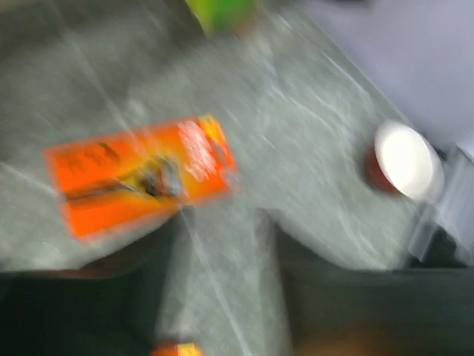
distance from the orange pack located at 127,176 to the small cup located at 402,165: 40cm
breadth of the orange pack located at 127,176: 10cm
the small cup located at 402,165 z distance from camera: 44cm
